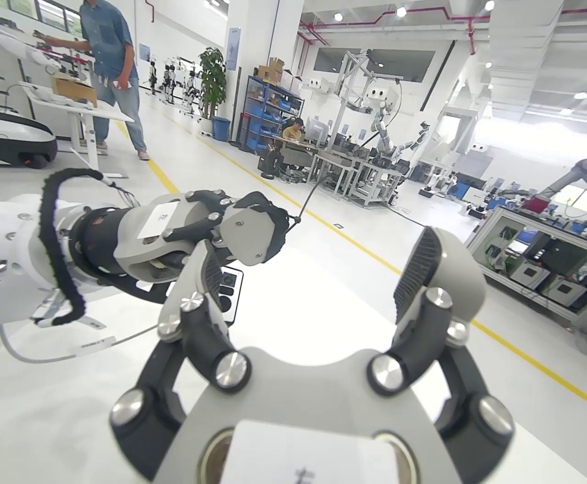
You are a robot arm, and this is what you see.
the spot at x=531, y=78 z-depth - 387.6 centimetres
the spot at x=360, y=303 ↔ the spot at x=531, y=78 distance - 604.7 centimetres
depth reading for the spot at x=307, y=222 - 261.2 centimetres
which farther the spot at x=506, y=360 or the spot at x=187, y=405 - the spot at x=506, y=360
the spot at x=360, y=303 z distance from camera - 57.5 centimetres
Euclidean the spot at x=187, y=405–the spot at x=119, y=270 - 24.3 centimetres
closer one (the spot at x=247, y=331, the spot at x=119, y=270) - the spot at x=119, y=270
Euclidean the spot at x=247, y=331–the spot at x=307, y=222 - 222.9 centimetres
